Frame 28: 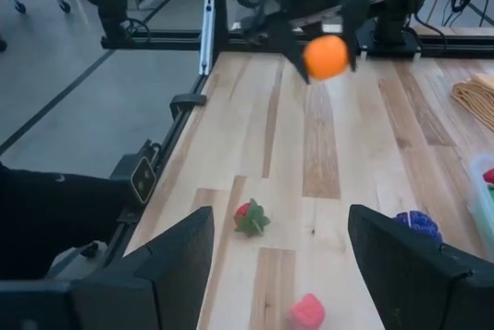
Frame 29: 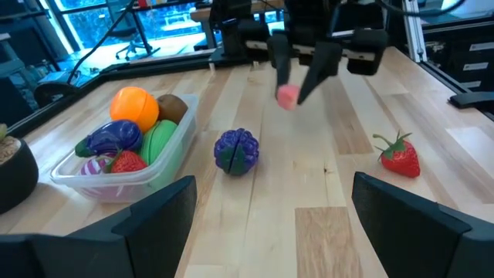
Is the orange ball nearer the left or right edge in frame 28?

right

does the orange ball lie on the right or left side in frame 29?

left

